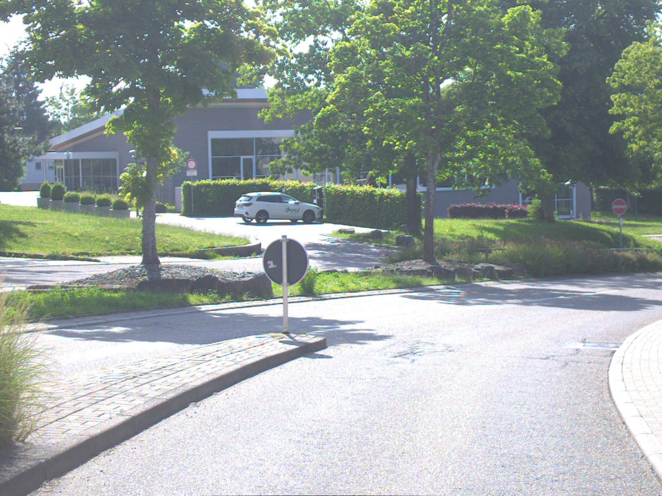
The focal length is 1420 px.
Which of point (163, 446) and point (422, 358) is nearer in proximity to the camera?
point (163, 446)

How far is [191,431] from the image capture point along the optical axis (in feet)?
34.1

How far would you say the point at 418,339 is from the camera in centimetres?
2012

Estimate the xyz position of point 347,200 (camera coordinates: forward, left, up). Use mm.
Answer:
(73959, -872, 2472)

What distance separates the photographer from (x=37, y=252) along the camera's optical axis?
4644cm

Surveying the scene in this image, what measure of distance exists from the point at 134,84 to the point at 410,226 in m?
38.8

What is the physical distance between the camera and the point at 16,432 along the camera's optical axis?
837 centimetres

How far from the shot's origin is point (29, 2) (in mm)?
27735

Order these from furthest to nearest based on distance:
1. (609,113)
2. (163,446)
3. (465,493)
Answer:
1. (609,113)
2. (163,446)
3. (465,493)

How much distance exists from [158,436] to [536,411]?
3.69 meters

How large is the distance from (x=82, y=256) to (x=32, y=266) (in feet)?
14.8

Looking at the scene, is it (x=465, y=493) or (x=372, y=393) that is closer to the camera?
(x=465, y=493)

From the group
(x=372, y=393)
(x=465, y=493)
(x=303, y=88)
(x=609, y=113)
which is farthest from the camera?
(x=609, y=113)

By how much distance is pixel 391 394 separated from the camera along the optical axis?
13100 mm

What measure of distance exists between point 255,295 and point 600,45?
46.4 m

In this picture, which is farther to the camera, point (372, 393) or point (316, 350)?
point (316, 350)

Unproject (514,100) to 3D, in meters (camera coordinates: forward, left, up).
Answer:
(39.49, -5.12, 4.08)

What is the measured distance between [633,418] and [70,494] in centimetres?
552

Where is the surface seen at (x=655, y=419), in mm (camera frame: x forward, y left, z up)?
(11471, -2614, -1372)

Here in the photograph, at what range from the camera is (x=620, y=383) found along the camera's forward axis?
14.6m

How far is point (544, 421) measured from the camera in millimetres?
11368

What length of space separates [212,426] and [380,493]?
2.85 m

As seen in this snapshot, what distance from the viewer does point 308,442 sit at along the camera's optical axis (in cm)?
999
